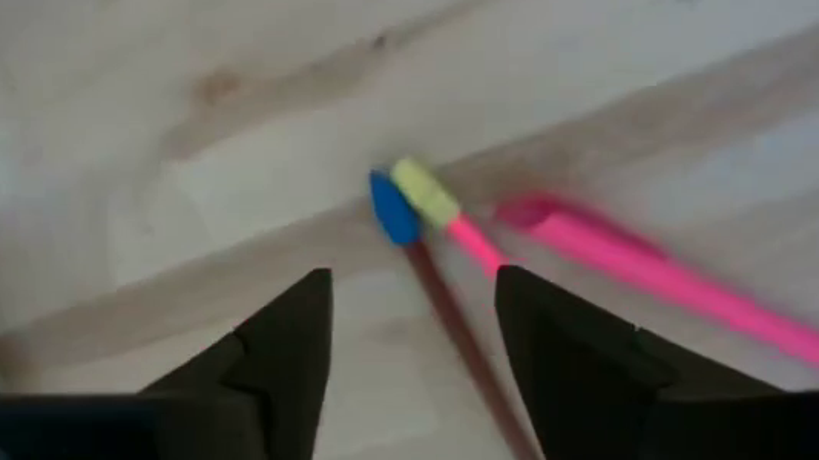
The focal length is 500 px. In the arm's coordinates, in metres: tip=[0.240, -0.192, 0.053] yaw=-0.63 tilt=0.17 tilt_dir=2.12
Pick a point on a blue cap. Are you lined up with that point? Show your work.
Blue cap: pixel (394, 209)
Where the gripper would land: (424, 206)
Error right in the image ≈ -0.010 m
Error up in the image ≈ -0.001 m
Image right, in the arm's axes = (cos(yaw), sin(yaw)) = (cos(-0.63), sin(-0.63)) = (0.808, -0.589)
Image up, in the arm's axes = (-sin(yaw), cos(yaw)) = (0.589, 0.808)
Move = error right * image right + error up * image up = -0.010 * (0.808, -0.589) + (-0.001) * (0.589, 0.808) = (-0.009, 0.005) m
Target = tip + move = (0.240, -0.192) + (-0.009, 0.005) = (0.231, -0.187) m
Length of the move = sqrt((-0.009)^2 + 0.005^2) = 0.010 m
Lined up (within 0.02 m)? 0.010 < 0.02, so yes
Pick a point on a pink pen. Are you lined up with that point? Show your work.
Pink pen: pixel (667, 279)
Where the gripper would land: (424, 206)
Error right in the image ≈ 0.075 m
Error up in the image ≈ -0.018 m
Image right, in the arm's axes = (cos(yaw), sin(yaw)) = (cos(-0.63), sin(-0.63)) = (0.808, -0.589)
Image up, in the arm's axes = (-sin(yaw), cos(yaw)) = (0.589, 0.808)
Move = error right * image right + error up * image up = 0.075 * (0.808, -0.589) + (-0.018) * (0.589, 0.808) = (0.050, -0.059) m
Target = tip + move = (0.240, -0.192) + (0.050, -0.059) = (0.290, -0.251) m
Length of the move = sqrt(0.050^2 + (-0.059)^2) = 0.077 m
Lined up (within 0.02 m)? 0.077 >= 0.02, so no
